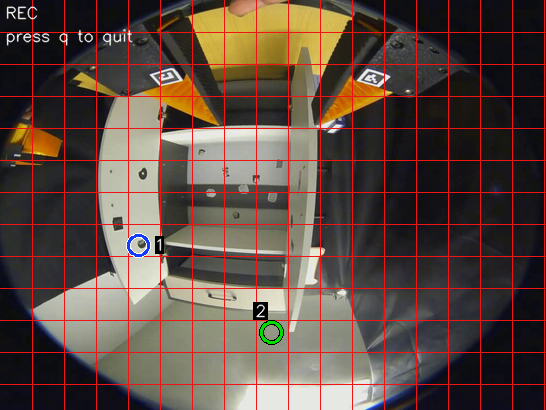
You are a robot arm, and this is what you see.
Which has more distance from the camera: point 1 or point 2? Point 2.
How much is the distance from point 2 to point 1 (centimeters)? 208.2 cm.
